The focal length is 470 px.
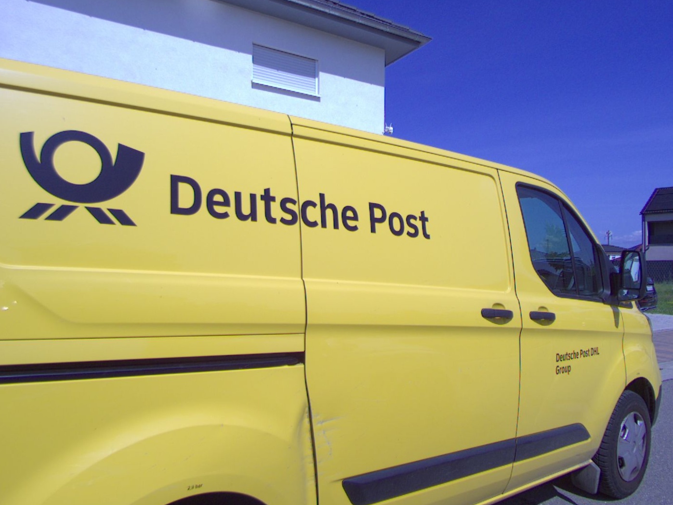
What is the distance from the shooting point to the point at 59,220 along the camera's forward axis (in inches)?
53.5

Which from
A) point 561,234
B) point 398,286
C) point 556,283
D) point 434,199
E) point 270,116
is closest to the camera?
point 270,116

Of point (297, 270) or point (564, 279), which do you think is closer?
point (297, 270)

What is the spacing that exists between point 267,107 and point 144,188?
0.49m

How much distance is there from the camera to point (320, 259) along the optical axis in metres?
1.52

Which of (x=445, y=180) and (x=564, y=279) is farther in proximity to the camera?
(x=564, y=279)

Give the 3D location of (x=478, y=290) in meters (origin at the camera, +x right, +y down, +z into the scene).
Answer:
(0.66, 0.17, 2.23)

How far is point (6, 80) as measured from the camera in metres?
1.46

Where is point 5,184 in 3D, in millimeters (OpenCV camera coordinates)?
(-950, -187, 1324)

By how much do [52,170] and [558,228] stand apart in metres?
2.53

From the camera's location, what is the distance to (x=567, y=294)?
270cm

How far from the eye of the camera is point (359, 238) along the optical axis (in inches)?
69.4

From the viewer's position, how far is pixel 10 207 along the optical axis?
1.26m

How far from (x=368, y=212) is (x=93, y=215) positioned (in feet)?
3.22

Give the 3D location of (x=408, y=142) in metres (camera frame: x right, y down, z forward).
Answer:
(0.32, -0.47, 2.13)

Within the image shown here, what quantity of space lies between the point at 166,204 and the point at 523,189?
1.72m

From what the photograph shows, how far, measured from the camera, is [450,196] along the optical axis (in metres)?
2.23

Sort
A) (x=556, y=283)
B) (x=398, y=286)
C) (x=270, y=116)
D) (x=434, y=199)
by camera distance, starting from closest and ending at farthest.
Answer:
(x=270, y=116)
(x=398, y=286)
(x=434, y=199)
(x=556, y=283)

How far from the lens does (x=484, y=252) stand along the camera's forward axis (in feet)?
7.58

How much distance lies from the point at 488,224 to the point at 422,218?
0.46 m

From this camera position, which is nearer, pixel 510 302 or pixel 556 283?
pixel 510 302

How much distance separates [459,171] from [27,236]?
181 centimetres

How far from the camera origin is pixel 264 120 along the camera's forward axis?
1502mm
